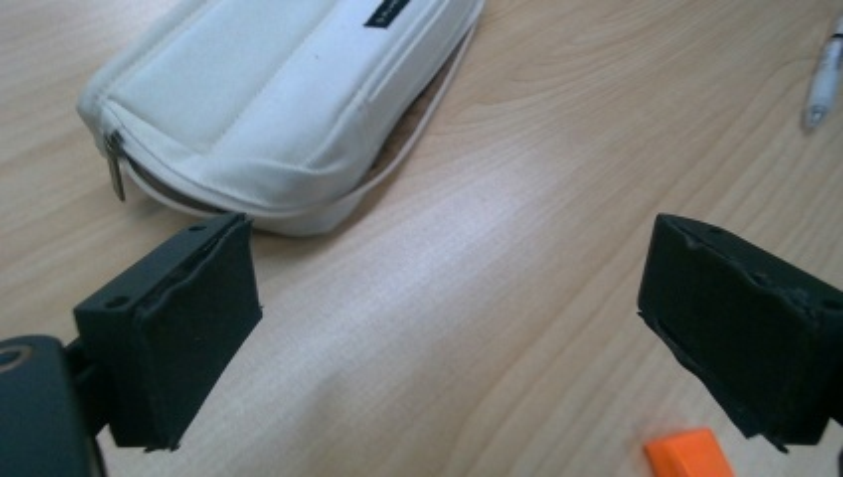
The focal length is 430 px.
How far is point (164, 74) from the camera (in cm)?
16.5
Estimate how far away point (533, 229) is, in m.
0.200
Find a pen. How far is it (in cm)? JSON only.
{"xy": [818, 104], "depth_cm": 25.2}
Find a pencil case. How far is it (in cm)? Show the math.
Pixel: (259, 112)
Opposite edges: (82, 118), (428, 118)
Span in the image = 428 - 82 = 346 px
Real span: about 14.2 cm
Distance from the camera = focal length * real span / span in the image = 430 * 14.2 / 346 = 17.6 cm
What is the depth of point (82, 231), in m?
0.174
